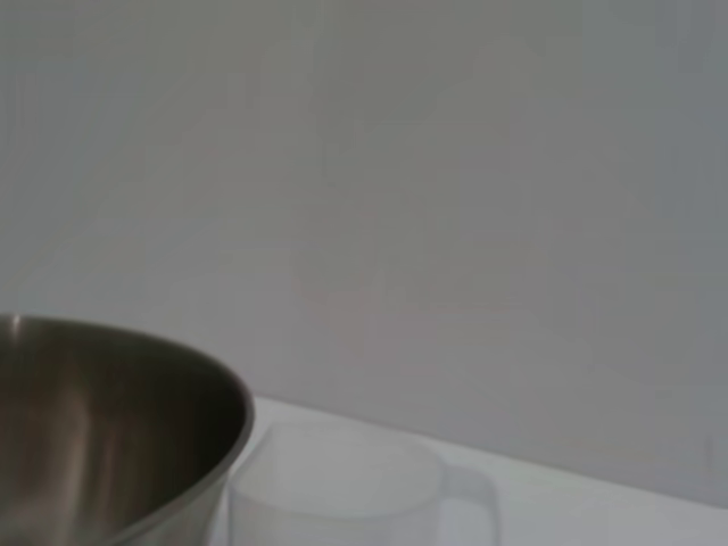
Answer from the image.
distance camera to the spot at (540, 400) ... 16.3 inches
camera-to-spot at (385, 346) distance ... 17.5 inches
the spot at (642, 138) camera depth ... 14.2 inches
true distance the spot at (59, 308) to the spot at (134, 311) ... 2.9 inches
nearest to cam (the spot at (134, 311)|the spot at (413, 145)) ... The spot at (413, 145)
deeper object, the spot at (59, 308) vs the spot at (292, 446) ... The spot at (59, 308)
